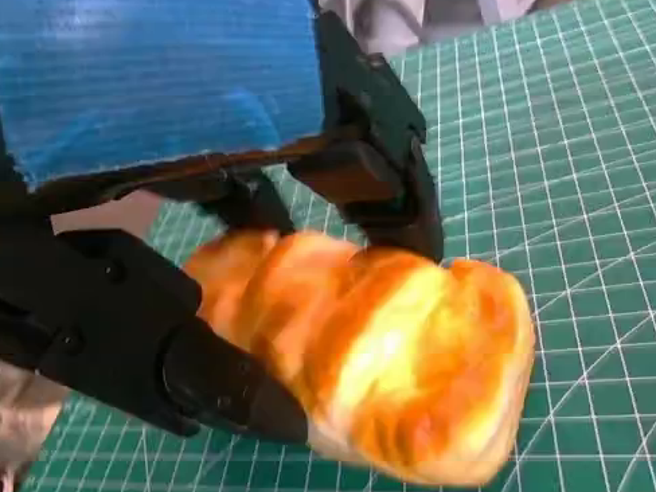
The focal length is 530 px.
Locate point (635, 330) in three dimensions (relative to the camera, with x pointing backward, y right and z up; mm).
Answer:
(-143, 82, -22)

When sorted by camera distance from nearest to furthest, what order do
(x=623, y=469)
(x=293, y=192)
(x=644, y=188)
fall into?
(x=623, y=469) → (x=644, y=188) → (x=293, y=192)

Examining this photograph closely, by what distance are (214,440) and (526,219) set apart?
0.421 ft

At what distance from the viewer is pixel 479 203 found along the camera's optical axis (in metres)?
0.20

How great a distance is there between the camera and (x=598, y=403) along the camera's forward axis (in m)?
0.14

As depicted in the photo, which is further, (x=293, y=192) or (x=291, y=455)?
(x=293, y=192)

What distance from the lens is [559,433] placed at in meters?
0.13

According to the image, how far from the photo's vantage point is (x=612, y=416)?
0.13 m

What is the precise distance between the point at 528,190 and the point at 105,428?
179mm

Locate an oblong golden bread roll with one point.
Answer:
[382, 352]

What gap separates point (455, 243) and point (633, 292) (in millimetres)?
57

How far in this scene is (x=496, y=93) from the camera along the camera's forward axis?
9.25 inches

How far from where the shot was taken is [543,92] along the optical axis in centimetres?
22.2

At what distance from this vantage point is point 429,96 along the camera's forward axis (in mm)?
255

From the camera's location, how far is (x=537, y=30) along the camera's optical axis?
0.836 ft

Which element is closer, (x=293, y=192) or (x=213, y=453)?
(x=213, y=453)

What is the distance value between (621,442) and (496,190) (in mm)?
97

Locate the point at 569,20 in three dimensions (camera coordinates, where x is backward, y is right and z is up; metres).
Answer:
(-0.250, 0.115, 0.108)
